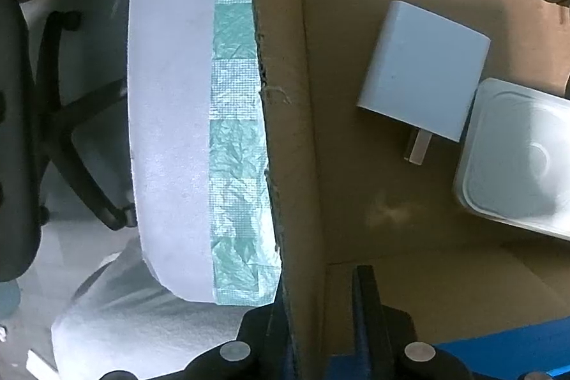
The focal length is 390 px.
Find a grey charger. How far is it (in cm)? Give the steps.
Position in the image: (420, 79)
Edge pixels: (368, 68), (471, 102)
Size in pixels = √((471 - 368)² + (102 - 68)²) = 108 px
True size ≈ 4.6 cm
Depth = focal length · true size / size in pixels = 390 · 4.6 / 108 = 16.6 cm
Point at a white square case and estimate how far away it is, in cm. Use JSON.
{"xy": [551, 168], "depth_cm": 14.7}
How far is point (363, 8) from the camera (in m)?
0.175
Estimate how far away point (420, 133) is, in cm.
16.4
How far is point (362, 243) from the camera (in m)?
0.192
